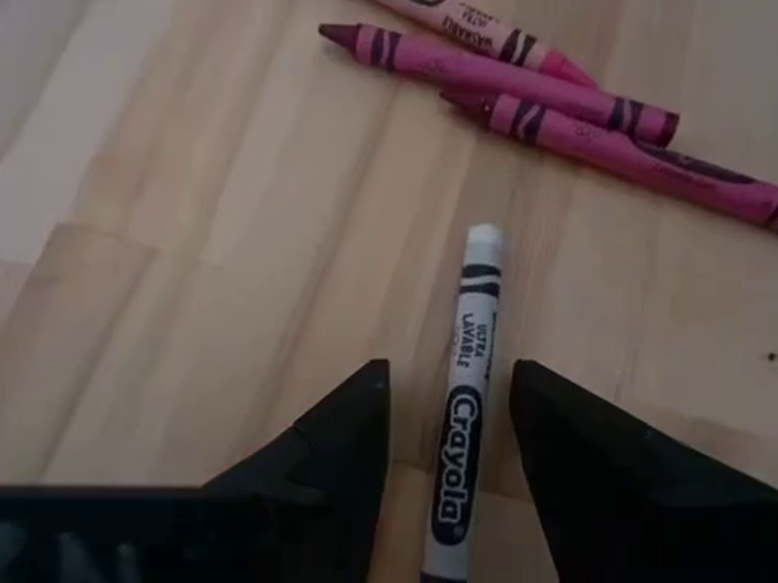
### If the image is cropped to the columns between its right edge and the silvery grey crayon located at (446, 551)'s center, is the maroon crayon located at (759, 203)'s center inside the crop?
Yes.

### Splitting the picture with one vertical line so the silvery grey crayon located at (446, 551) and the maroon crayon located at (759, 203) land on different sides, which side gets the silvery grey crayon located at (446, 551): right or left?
Left.

